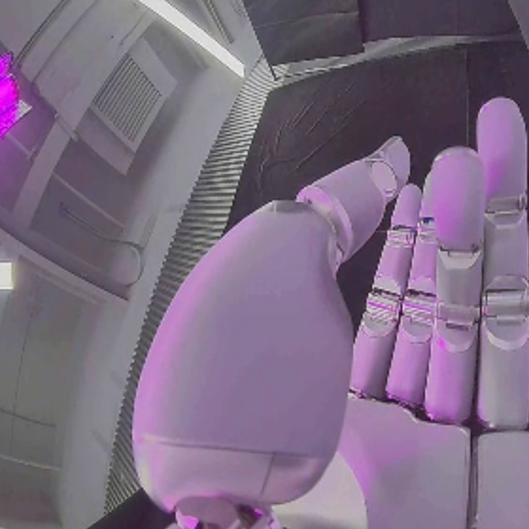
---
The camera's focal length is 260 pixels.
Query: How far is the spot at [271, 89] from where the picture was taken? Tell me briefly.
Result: The spot at [271, 89] sits about 145 centimeters away.
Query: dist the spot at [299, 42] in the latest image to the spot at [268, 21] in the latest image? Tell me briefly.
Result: I get 19 centimeters.
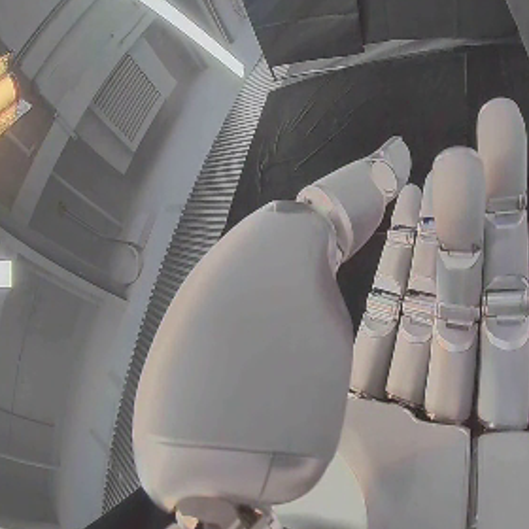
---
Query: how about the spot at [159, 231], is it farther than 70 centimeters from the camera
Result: yes
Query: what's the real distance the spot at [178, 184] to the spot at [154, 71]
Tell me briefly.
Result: They're about 74 centimeters apart.
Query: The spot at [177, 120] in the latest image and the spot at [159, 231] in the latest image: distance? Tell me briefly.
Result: Around 66 centimeters.
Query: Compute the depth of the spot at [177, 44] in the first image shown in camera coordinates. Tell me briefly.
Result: 181 centimeters or so.
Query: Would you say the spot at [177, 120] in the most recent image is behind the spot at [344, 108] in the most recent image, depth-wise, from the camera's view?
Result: yes
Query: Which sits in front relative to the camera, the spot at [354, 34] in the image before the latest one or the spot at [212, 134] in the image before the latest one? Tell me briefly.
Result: That would be the spot at [354, 34] in the image before the latest one.
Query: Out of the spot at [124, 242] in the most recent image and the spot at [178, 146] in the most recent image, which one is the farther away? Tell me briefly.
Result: The spot at [178, 146] in the most recent image is deeper.
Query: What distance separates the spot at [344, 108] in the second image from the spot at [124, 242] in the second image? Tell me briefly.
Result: Looks like 136 centimeters.
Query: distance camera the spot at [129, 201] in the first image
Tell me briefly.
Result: About 149 centimeters.
